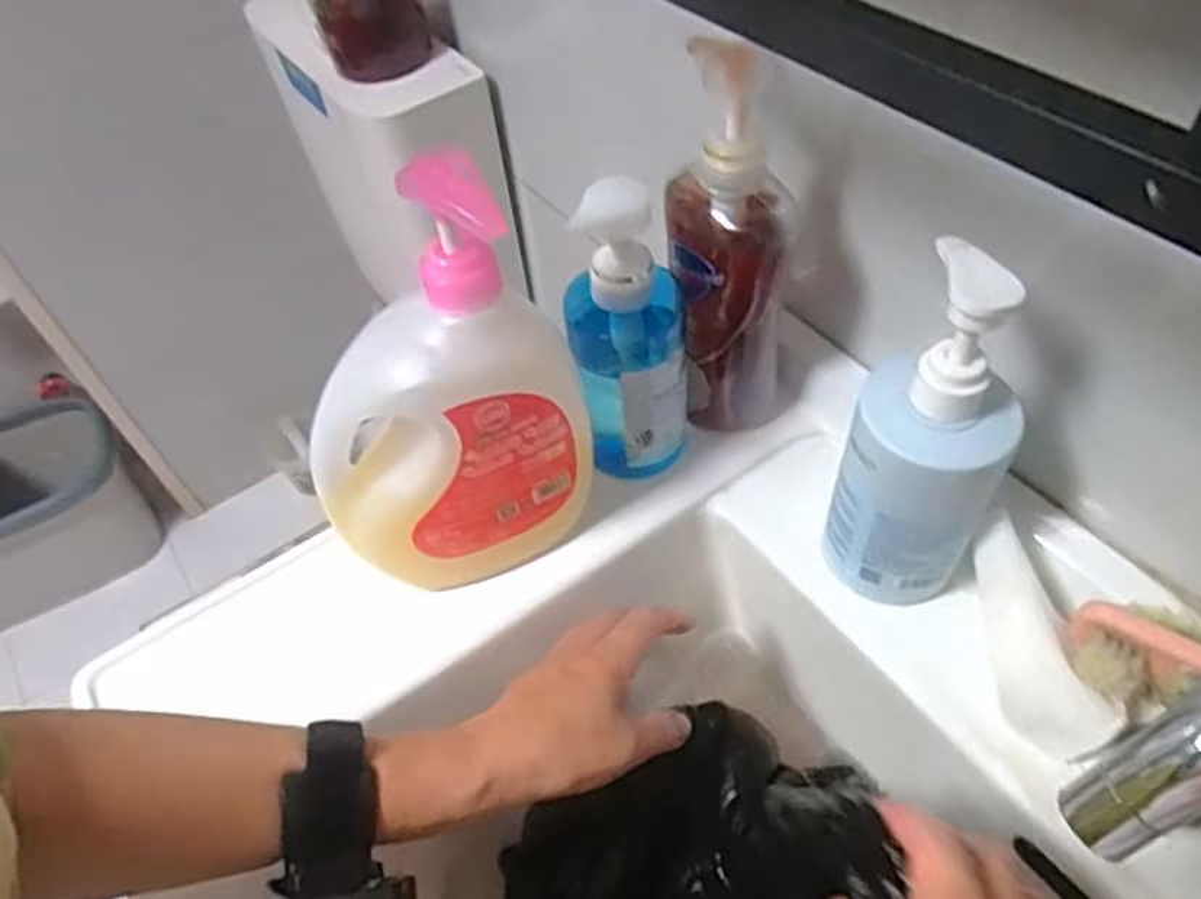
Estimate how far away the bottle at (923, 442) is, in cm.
40.0
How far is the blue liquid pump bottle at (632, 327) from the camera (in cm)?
47.2
